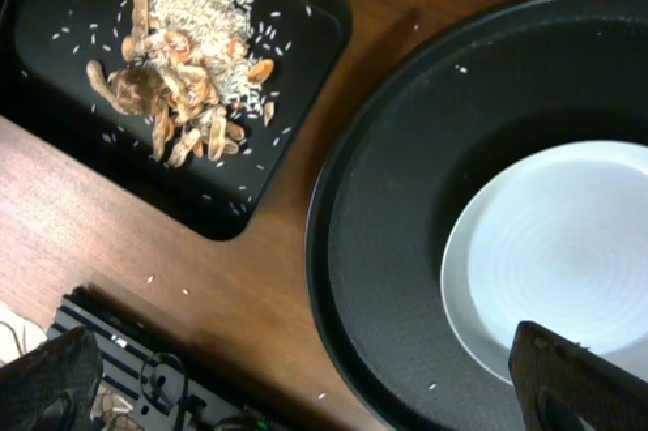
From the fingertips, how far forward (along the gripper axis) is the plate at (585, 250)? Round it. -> ~18 cm
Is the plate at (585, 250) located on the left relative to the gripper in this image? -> No
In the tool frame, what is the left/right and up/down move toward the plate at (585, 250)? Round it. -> 19 cm to the right and 9 cm down
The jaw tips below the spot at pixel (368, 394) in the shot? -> No
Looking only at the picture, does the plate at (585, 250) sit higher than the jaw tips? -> Yes
